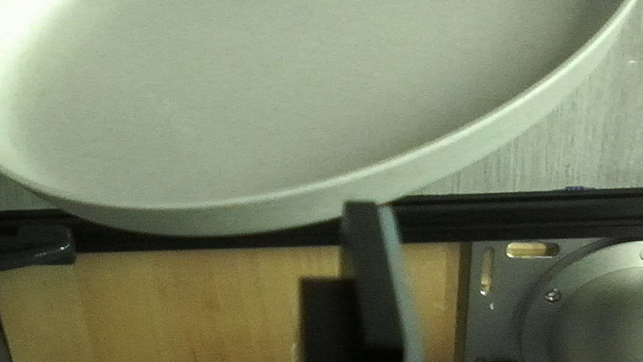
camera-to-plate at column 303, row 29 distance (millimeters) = 336
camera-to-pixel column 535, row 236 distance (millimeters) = 495
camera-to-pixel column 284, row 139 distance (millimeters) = 287
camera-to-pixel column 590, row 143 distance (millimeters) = 485
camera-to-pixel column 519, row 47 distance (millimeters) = 299
